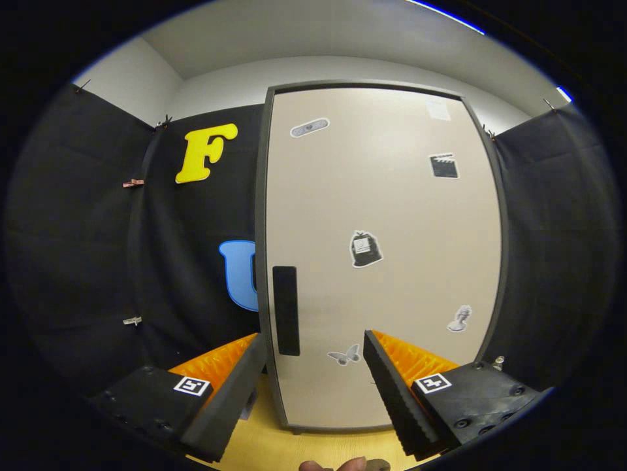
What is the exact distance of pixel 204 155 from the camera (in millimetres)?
774

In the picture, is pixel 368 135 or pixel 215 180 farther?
pixel 215 180

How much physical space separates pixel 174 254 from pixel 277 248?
67.5 cm

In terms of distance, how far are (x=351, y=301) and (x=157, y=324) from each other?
34.41 inches

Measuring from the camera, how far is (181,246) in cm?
74.2

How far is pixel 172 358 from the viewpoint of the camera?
642mm

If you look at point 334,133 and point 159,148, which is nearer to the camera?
point 334,133

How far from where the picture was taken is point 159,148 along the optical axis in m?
0.767

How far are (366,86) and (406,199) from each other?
24.8 cm

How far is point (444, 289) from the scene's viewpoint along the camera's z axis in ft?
0.821

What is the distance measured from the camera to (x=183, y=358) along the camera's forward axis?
2.171ft

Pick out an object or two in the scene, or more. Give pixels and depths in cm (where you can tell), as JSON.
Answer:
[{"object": "light wooden floor", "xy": [311, 444]}, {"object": "black vertical handle", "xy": [286, 310], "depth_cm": 27.9}, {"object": "shoe cabinet", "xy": [382, 248], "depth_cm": 26.5}]

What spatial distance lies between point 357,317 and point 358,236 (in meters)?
0.126

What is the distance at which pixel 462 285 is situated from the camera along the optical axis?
0.807ft

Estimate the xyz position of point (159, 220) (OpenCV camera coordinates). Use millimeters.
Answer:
(-649, -82, 730)

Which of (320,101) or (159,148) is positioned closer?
(320,101)

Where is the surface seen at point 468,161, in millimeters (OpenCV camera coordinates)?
(239, -134, 249)

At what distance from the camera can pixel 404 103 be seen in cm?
26.7
